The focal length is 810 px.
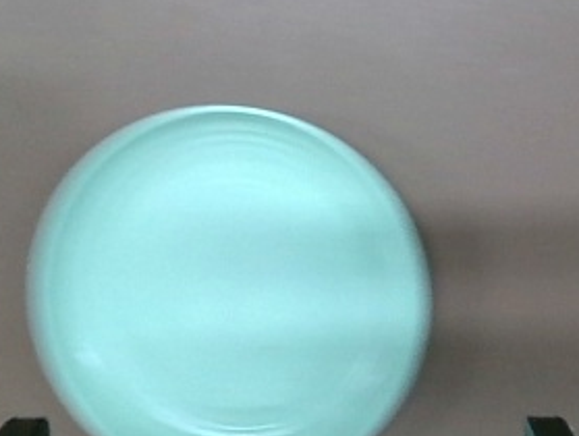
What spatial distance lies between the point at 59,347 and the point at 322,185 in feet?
0.531

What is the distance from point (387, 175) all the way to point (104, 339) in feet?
0.571

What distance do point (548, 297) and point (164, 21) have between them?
24.6 centimetres

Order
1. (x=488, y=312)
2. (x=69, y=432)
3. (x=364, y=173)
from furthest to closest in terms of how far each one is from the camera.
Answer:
1. (x=69, y=432)
2. (x=488, y=312)
3. (x=364, y=173)

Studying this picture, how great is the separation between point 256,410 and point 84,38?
21.7 cm

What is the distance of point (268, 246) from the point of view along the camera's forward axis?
0.425 m

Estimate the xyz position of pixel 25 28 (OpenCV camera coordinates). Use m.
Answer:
(-0.139, -0.101, 0.427)

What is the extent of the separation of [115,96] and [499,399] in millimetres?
258

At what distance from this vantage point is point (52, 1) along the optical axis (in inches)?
16.62

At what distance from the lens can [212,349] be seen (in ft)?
1.446

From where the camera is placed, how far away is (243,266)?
429 mm

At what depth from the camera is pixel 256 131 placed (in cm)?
40.6

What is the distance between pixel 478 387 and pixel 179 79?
0.225m

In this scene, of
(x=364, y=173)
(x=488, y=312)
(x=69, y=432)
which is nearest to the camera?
(x=364, y=173)

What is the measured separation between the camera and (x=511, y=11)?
391 mm

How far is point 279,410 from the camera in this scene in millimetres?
441

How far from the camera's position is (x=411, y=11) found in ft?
1.305

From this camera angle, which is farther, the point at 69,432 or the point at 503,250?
the point at 69,432

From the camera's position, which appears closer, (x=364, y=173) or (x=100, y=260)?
(x=364, y=173)

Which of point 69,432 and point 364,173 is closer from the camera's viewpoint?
point 364,173

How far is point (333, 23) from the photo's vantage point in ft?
1.327

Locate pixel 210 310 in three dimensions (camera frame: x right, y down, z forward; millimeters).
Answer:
(-41, 48, 437)

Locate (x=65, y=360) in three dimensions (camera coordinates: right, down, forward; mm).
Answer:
(-116, 73, 437)
